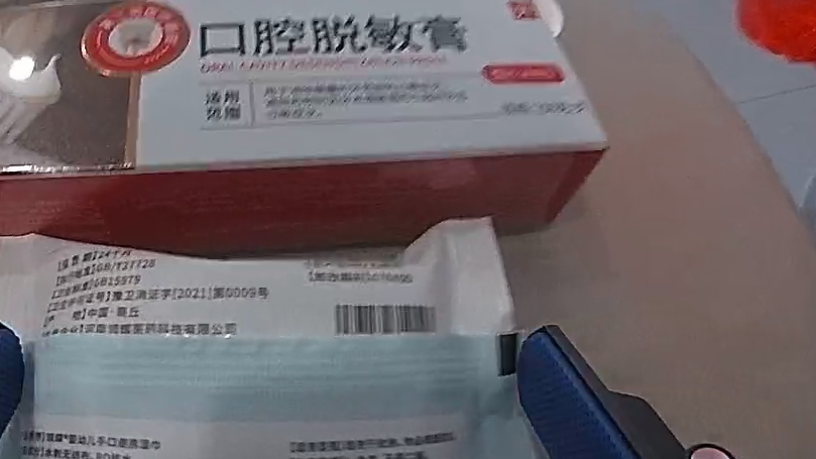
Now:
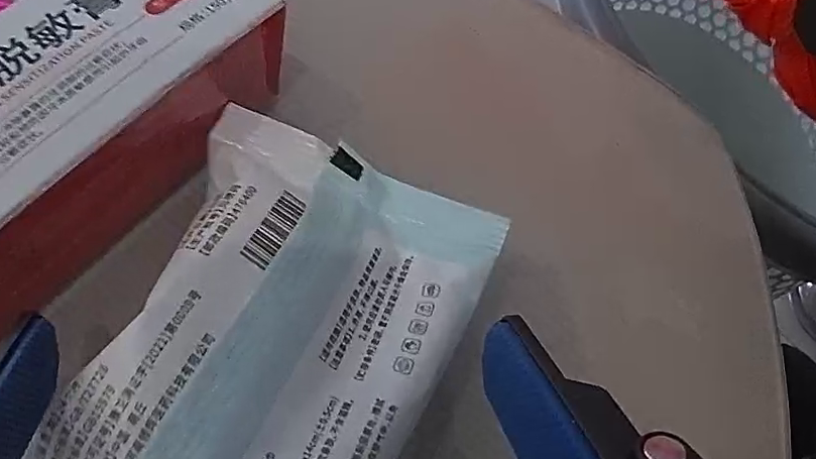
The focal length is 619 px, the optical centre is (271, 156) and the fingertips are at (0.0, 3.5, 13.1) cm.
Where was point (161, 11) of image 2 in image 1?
[496, 82]
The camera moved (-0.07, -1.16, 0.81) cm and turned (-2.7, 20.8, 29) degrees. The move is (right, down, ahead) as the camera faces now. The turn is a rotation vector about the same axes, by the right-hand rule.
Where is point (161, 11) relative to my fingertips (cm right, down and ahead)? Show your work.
In image 1: (496, 82)
Lens distortion: too large to triangulate
Depth ≈ 14.0 cm
Right of the camera ≈ -2.6 cm
Down from the camera ≈ -3.4 cm
From the fingertips = (right, down, depth) − fingertips = (-2.6, -3.4, 14.0) − (0.0, 3.5, 13.1) = (-2.6, -6.9, 0.9) cm
Between the fingers? no
